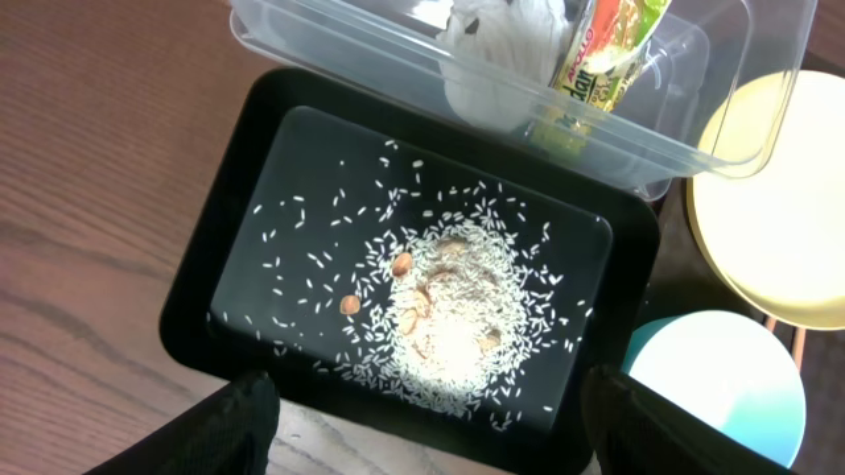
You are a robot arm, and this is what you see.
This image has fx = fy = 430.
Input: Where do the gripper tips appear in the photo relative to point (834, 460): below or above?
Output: In the photo, the gripper tips are above point (834, 460).
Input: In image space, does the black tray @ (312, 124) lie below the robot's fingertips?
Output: No.
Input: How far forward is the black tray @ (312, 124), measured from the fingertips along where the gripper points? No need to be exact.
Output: It's 23 cm.
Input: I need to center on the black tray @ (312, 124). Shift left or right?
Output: Left for the black tray @ (312, 124).
